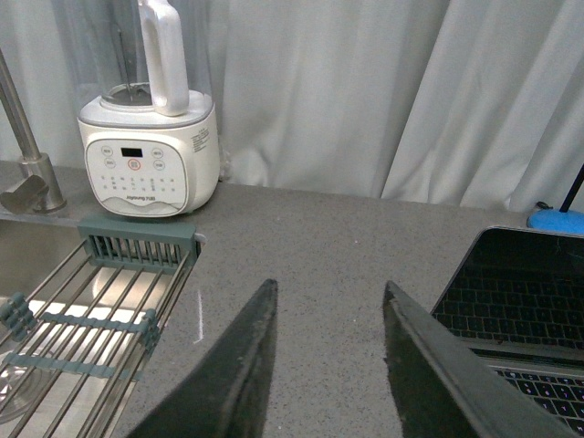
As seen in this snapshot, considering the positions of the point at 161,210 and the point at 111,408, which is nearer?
the point at 111,408

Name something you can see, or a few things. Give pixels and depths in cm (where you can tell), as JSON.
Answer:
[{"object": "white appliance", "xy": [151, 155], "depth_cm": 53.9}, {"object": "wire sink rack", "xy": [101, 311]}, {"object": "faucet", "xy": [23, 137], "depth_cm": 56.0}, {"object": "laptop", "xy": [520, 311]}]

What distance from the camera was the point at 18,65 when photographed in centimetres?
67.2

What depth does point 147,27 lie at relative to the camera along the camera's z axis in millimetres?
487

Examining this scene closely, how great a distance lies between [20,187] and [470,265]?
2.077 feet

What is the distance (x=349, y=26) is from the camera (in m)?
0.569

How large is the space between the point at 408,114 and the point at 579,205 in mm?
389

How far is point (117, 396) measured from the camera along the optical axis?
40.7cm

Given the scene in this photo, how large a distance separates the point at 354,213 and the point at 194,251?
298 mm

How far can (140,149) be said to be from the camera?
533 millimetres

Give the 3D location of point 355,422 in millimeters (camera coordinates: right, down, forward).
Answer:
(63, 196, 357)

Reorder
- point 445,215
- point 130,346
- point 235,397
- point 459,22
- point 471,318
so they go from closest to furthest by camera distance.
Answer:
point 235,397
point 471,318
point 130,346
point 459,22
point 445,215

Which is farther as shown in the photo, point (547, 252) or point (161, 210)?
point (161, 210)

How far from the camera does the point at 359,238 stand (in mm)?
620

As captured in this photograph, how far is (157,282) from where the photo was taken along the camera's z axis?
595 millimetres

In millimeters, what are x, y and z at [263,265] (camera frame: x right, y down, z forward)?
(-43, 61, 547)

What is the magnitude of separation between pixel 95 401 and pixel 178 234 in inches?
10.33

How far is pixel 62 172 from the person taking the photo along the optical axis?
2.448 feet
